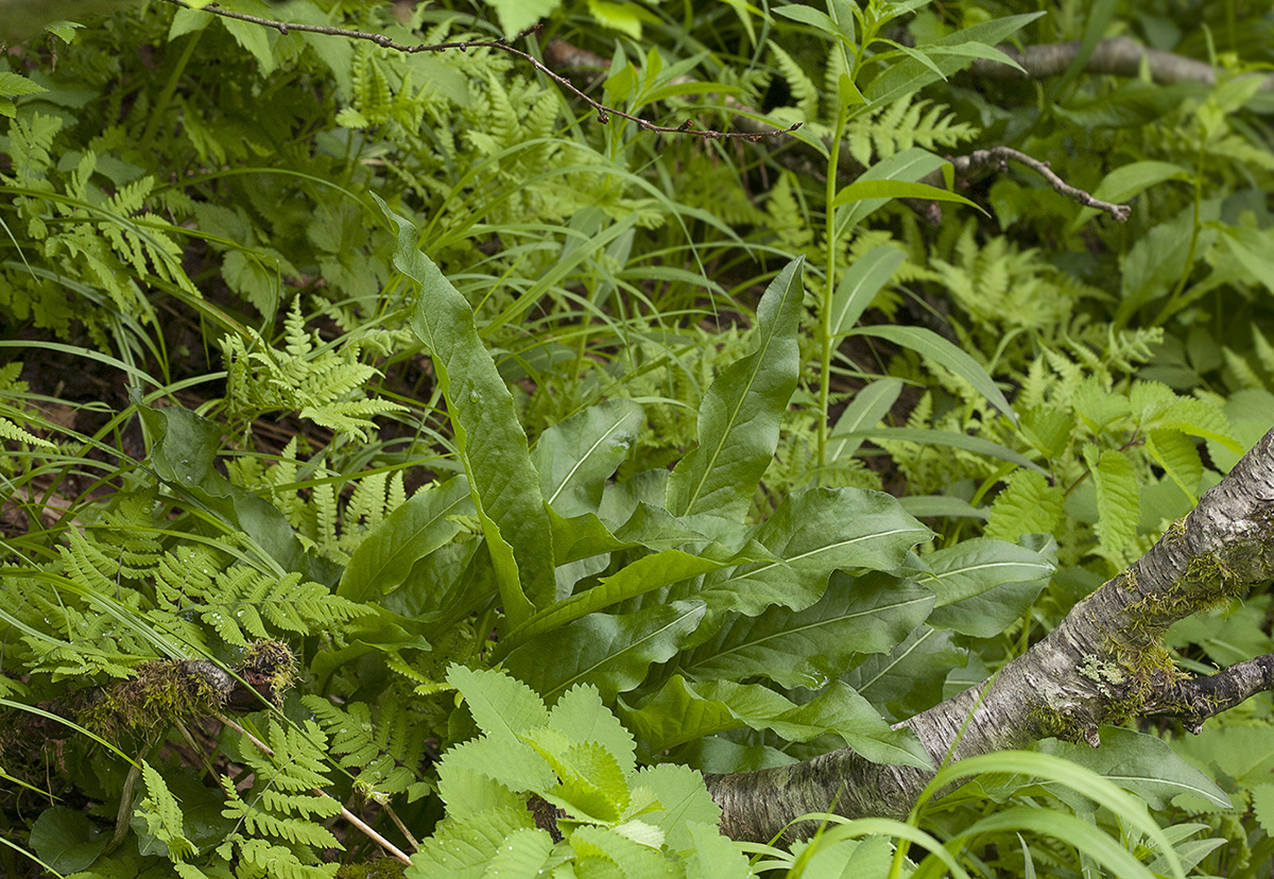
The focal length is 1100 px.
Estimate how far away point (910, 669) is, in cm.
90.5
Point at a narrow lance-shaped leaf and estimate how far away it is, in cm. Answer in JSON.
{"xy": [483, 432], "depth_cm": 82.7}
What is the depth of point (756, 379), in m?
0.895
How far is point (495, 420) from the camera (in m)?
0.828
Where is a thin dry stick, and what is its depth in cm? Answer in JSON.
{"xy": [329, 796], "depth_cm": 71.9}
